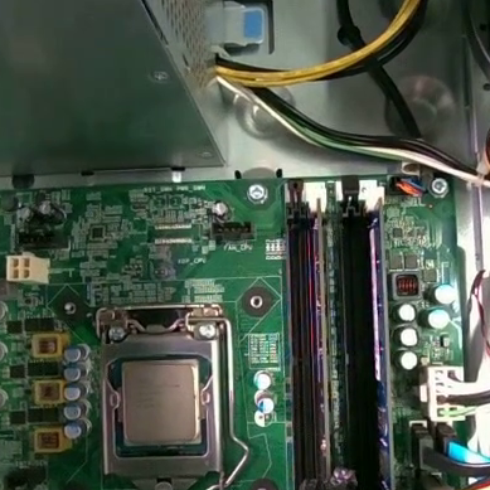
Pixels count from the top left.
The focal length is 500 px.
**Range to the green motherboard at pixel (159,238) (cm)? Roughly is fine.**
20 cm

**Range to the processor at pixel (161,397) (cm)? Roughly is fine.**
19 cm

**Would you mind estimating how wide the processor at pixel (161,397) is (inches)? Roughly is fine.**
1 in

